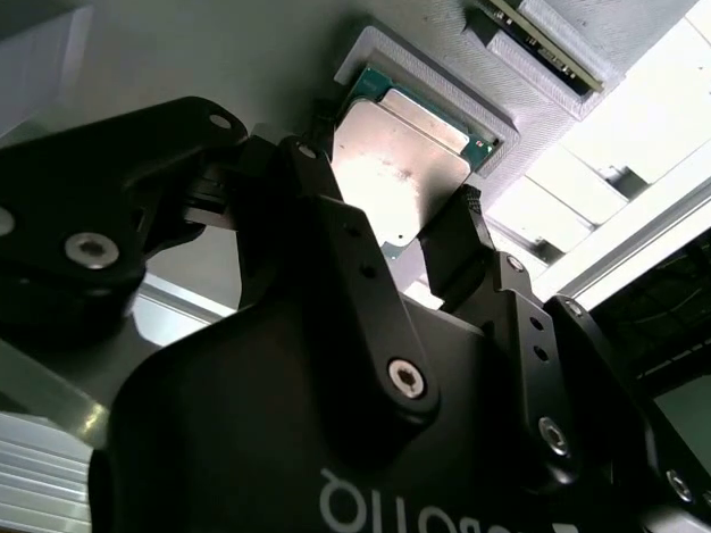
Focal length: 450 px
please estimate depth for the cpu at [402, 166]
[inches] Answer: around 5.8 in
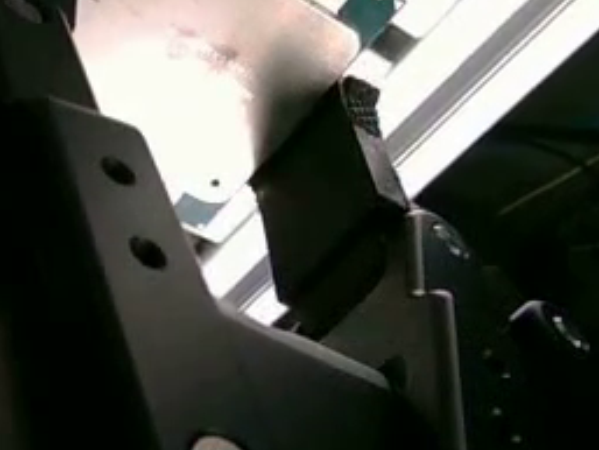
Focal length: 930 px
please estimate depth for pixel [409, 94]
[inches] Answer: around 9.7 in
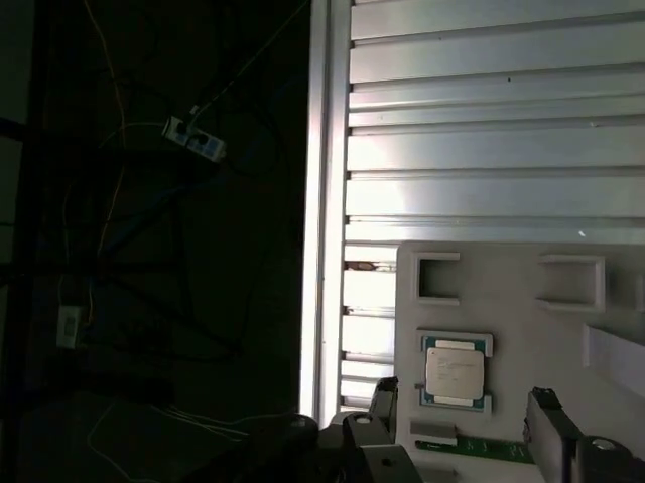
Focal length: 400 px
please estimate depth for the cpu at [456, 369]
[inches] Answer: around 12.1 in
